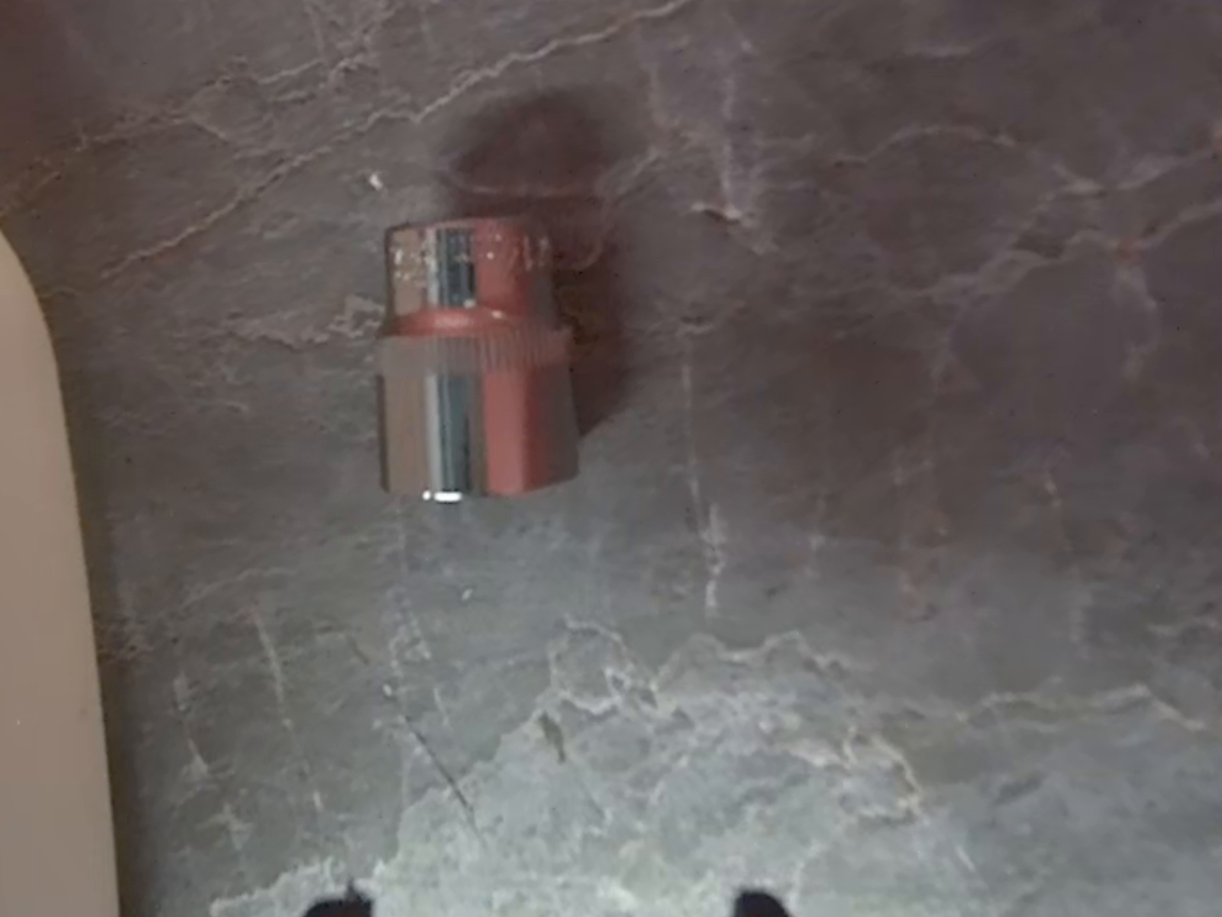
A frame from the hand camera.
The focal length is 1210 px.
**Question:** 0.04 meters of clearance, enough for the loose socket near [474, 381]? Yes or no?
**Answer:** yes

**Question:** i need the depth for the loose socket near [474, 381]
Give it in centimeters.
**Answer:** 13.6 centimeters

